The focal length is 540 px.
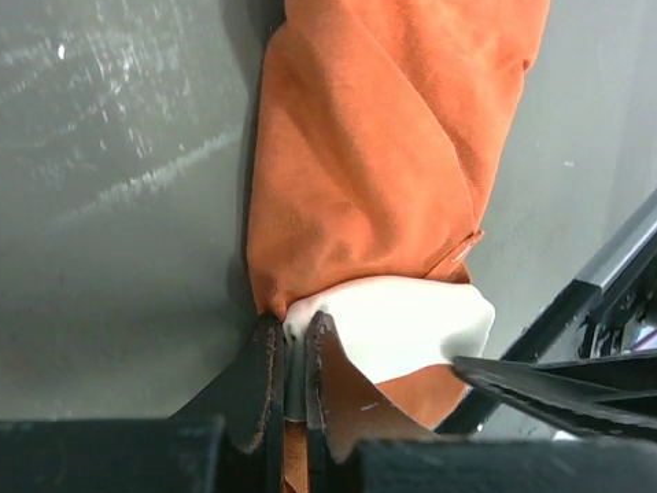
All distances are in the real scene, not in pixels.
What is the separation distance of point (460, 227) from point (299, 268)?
0.055m

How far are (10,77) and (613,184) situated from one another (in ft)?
1.094

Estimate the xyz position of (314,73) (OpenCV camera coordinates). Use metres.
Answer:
(-0.003, -0.038, 0.118)

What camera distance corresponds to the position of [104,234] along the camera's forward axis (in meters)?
0.107

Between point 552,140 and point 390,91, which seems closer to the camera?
point 390,91

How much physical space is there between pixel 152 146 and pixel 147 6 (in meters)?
0.026

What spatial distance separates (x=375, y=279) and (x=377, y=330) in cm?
1.5

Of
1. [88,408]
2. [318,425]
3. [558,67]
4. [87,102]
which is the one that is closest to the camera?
[318,425]

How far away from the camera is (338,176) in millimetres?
131

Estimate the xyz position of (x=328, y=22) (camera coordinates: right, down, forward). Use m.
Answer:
(0.000, -0.047, 0.114)

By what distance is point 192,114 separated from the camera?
4.46 inches

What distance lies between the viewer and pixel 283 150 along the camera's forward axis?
4.94 inches

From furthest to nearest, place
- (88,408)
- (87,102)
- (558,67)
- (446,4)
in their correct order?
1. (558,67)
2. (446,4)
3. (88,408)
4. (87,102)

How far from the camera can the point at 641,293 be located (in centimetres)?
42.0

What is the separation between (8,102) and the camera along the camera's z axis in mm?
87

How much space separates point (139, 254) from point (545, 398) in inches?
4.70

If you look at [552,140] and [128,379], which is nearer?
[128,379]

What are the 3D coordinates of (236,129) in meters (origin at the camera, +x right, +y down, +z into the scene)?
(-0.021, -0.027, 0.123)

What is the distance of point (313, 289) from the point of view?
0.141 m

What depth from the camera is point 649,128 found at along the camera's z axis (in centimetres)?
34.4

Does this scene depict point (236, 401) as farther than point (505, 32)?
No

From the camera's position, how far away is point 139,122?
105 millimetres
